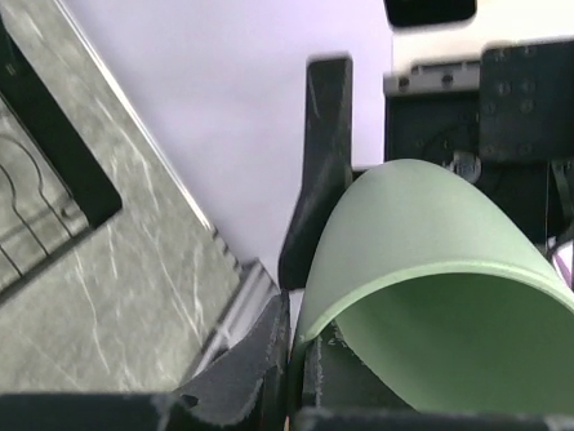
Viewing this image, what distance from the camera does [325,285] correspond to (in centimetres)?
12.1

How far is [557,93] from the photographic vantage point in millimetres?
199

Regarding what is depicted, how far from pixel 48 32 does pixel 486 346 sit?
618mm

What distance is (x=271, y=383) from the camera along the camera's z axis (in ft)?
0.277

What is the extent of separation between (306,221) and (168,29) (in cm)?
58.2

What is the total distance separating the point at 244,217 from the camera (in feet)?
2.602

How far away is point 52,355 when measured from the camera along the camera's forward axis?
18.08 inches

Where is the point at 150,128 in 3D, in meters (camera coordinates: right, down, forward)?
(-0.190, -0.121, 0.732)

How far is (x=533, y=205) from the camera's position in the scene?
0.702 feet

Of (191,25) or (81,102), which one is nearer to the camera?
(81,102)

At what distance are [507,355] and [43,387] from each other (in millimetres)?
417

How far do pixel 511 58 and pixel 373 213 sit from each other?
11.7cm

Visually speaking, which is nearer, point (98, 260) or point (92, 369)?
point (92, 369)

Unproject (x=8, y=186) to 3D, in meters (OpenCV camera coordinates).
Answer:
(-0.256, -0.026, 0.486)

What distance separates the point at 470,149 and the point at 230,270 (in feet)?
1.859

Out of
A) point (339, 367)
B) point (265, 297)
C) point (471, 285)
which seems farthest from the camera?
point (265, 297)

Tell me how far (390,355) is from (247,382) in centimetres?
10.1

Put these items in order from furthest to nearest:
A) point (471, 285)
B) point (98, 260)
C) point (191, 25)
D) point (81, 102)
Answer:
point (191, 25) > point (81, 102) > point (98, 260) > point (471, 285)

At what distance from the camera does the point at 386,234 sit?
0.123 metres

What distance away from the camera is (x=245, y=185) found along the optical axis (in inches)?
30.10

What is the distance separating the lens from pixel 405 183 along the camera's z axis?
0.501 feet

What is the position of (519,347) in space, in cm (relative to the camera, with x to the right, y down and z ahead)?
(7.0, 4.0, 14.5)

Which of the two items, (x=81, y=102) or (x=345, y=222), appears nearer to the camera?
(x=345, y=222)
